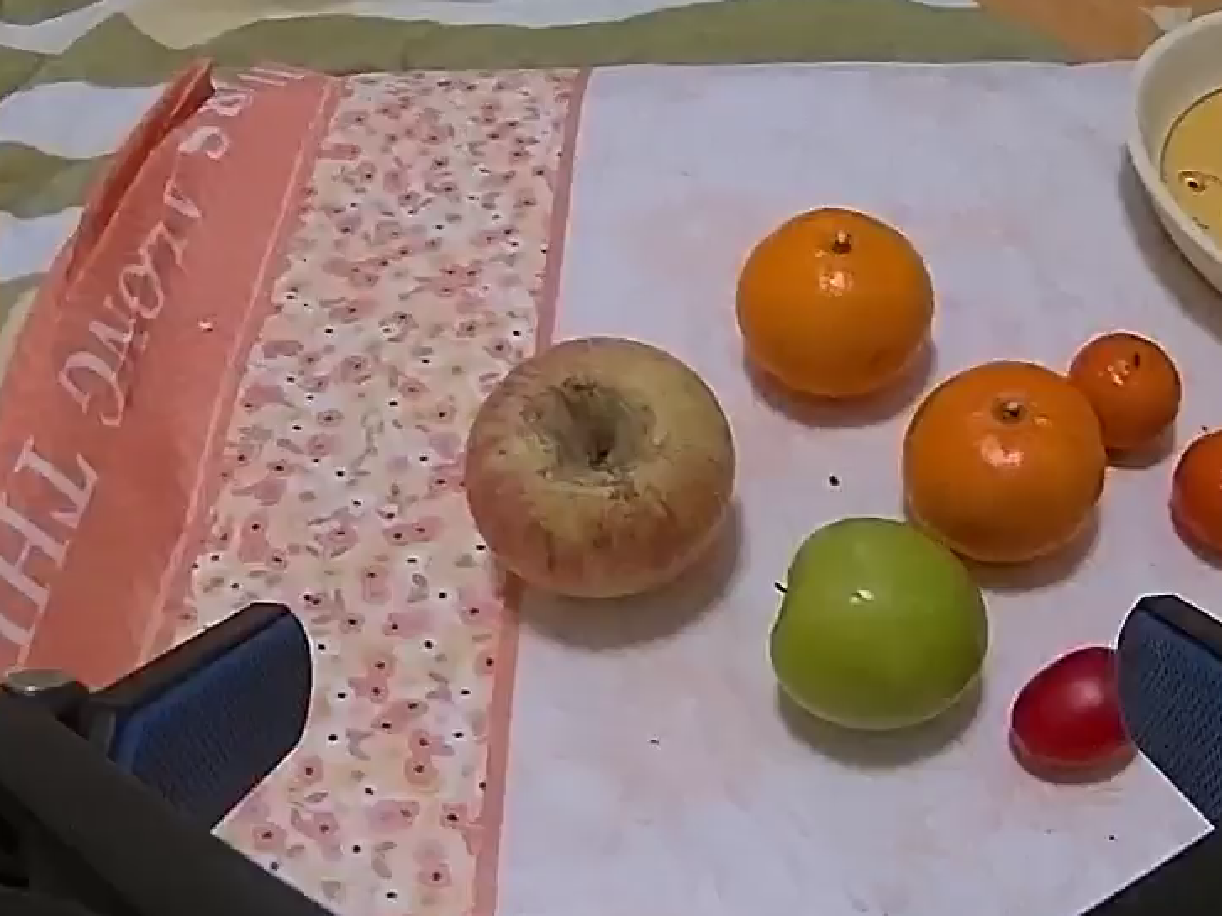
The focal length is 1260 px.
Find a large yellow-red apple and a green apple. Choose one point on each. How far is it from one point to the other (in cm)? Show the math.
Large yellow-red apple: at (599, 454), depth: about 32.5 cm
Green apple: at (879, 636), depth: about 29.7 cm
Offset in the image plane: about 8.2 cm
Depth offset = 32.5 - 29.7 = 2.8 cm
Total distance = sqrt(offset in the image plane^2 + depth offset^2) = sqrt(8.2^2 + 2.8^2) = 8.7 cm
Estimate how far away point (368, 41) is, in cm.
88.2
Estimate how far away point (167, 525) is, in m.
0.371
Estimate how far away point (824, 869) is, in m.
0.295
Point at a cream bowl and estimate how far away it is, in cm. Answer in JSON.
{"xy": [1216, 52], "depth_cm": 48.3}
